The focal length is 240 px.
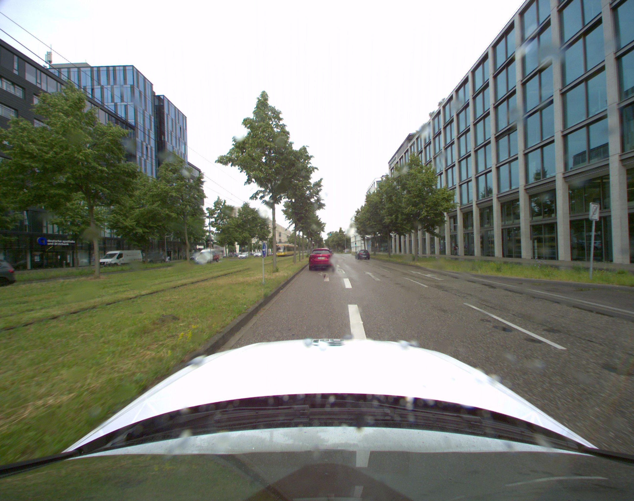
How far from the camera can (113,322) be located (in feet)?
16.4

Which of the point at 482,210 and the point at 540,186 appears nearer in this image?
the point at 540,186

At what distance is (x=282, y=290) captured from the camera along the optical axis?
29.5 feet

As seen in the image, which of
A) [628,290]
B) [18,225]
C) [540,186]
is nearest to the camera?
[628,290]

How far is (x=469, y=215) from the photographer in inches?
1517

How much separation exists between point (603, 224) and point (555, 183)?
506 cm

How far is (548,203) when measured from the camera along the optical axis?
113 ft

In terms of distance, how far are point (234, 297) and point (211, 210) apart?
29201 mm

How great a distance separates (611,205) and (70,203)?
3646cm

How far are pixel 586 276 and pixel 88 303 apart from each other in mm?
18264

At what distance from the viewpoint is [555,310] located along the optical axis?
5768 millimetres

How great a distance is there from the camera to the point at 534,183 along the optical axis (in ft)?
74.1

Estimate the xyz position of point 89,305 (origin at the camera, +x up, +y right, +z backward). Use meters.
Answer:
(-1.60, -6.61, -6.76)

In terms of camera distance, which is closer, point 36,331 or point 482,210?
point 36,331

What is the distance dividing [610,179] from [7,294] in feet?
115

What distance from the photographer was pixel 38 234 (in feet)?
107

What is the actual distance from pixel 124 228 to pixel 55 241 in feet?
45.2

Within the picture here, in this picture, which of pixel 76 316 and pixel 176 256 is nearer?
pixel 76 316

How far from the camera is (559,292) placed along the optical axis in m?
7.65

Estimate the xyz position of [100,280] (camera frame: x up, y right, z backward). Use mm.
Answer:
(-1916, -13575, -14558)

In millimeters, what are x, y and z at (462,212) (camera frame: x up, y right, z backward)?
(5355, 20671, -34799)

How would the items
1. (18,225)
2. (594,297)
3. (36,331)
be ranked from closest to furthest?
(36,331) → (594,297) → (18,225)

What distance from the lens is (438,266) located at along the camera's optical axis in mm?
17147
